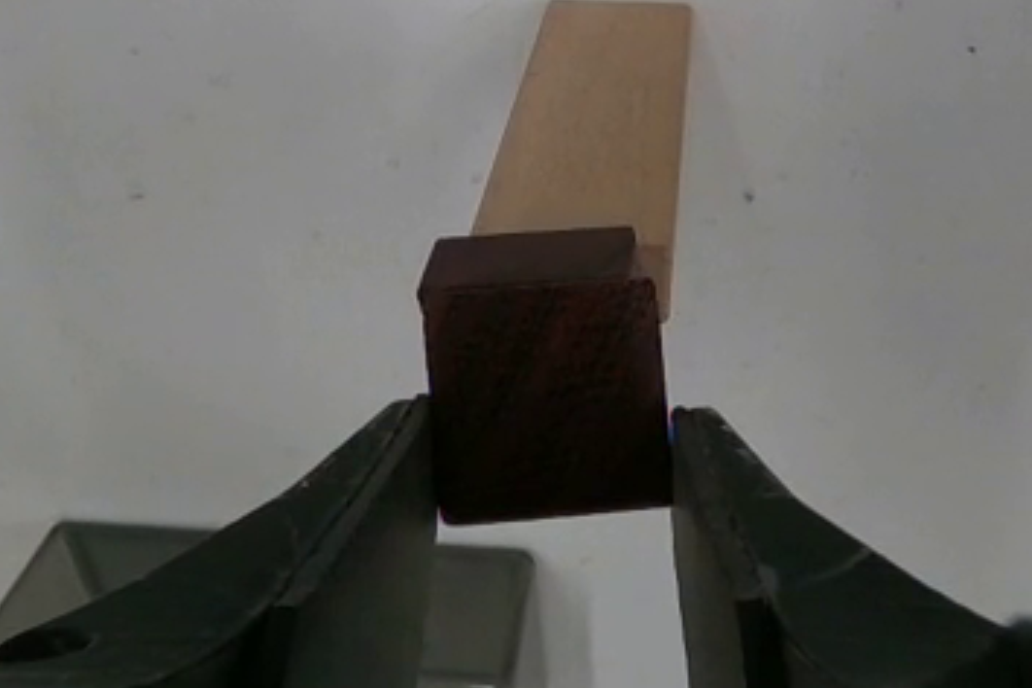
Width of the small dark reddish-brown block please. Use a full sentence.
The breadth of the small dark reddish-brown block is about 1.1 inches.

